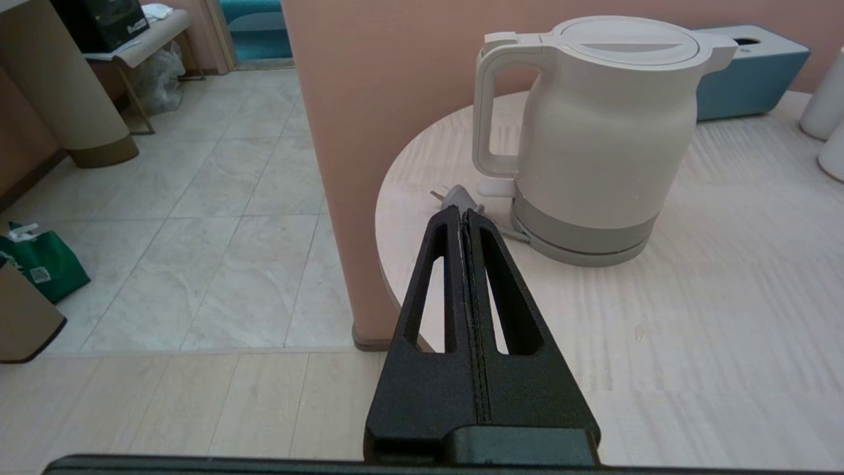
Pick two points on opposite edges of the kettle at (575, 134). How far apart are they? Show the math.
Physical span ≈ 17.8 cm
Edges: (473, 113), (683, 157)
Span in pixels = √((683 − 473)² + (157 − 113)²) = 215 px
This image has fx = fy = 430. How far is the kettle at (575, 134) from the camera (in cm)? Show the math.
Depth = focal length × physical span / span in pixels = 430 × 17.8 / 215 = 35.6 cm
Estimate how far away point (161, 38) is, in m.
2.073
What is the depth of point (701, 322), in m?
0.361
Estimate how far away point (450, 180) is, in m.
0.511
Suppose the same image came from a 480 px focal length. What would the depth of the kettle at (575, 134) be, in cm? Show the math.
Depth = focal length × physical span / span in pixels = 480 × 17.8 / 215 = 39.7 cm
